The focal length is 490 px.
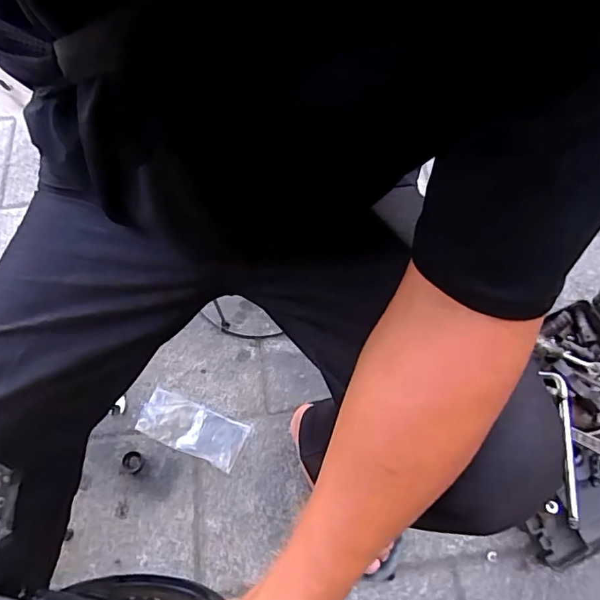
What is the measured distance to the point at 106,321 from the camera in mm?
480

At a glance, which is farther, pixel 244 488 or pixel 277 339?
pixel 277 339

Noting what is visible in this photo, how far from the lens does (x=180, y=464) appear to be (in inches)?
31.64

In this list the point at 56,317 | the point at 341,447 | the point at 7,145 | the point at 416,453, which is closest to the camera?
the point at 416,453

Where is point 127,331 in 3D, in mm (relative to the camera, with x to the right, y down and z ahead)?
(-171, 32, 491)

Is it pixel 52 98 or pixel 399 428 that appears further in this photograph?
pixel 52 98

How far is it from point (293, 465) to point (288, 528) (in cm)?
9.2

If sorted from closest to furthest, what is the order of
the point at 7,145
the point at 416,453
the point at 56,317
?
the point at 416,453 < the point at 56,317 < the point at 7,145

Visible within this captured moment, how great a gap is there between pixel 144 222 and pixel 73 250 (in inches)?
5.01

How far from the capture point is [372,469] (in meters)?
0.297

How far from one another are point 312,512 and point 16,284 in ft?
1.235

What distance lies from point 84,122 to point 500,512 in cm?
41.1

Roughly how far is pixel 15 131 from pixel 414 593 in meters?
1.185

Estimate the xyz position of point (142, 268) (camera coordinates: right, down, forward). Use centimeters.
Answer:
(-15.0, -3.0, 46.9)

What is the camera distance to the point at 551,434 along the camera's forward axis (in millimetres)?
345

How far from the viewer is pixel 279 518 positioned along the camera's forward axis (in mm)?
765

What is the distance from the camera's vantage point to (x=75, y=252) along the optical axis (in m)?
0.493

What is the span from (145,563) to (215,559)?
108mm

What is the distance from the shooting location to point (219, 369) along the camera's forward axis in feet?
2.838

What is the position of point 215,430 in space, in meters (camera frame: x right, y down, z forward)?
(-0.140, 0.216, 0.819)

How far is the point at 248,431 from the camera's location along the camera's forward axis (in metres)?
0.820

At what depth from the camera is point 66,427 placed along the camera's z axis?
0.545 metres

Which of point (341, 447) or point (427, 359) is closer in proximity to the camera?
point (427, 359)
